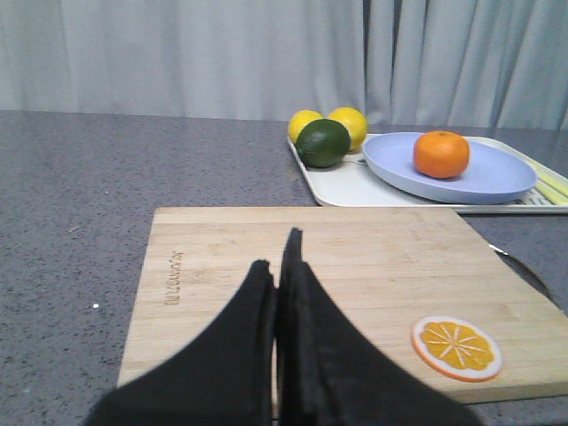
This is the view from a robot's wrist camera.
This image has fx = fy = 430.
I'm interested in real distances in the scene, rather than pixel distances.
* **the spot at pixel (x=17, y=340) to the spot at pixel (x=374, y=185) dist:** 0.426 m
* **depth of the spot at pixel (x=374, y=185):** 0.579 m
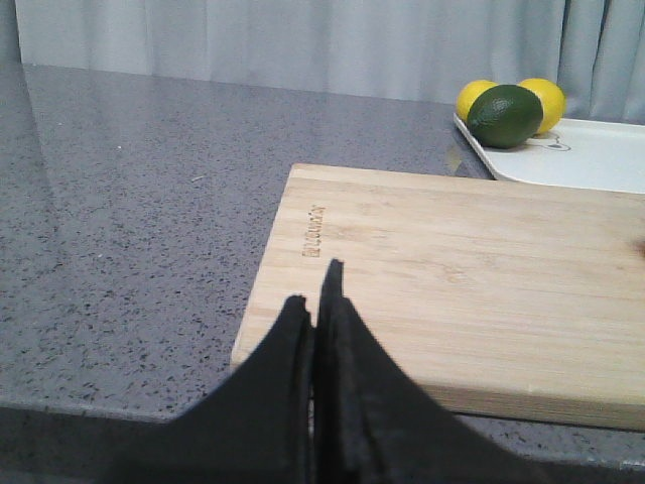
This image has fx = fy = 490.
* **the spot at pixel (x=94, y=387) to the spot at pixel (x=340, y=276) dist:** 0.127 m
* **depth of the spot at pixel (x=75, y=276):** 0.268 m
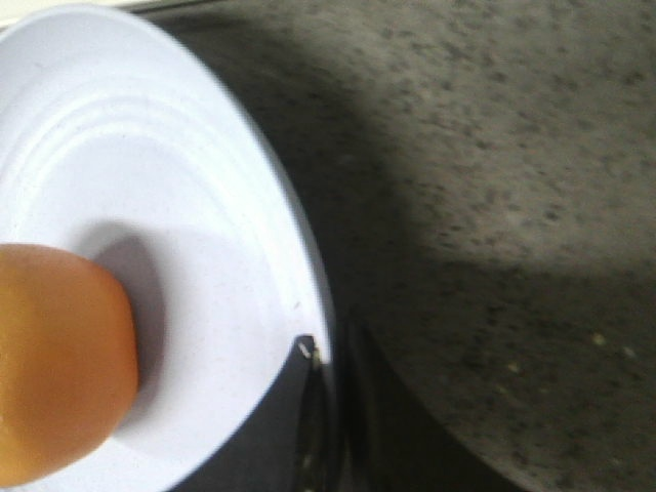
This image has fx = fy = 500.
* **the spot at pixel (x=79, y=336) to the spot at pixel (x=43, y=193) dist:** 0.077 m
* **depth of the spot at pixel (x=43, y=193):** 0.193 m
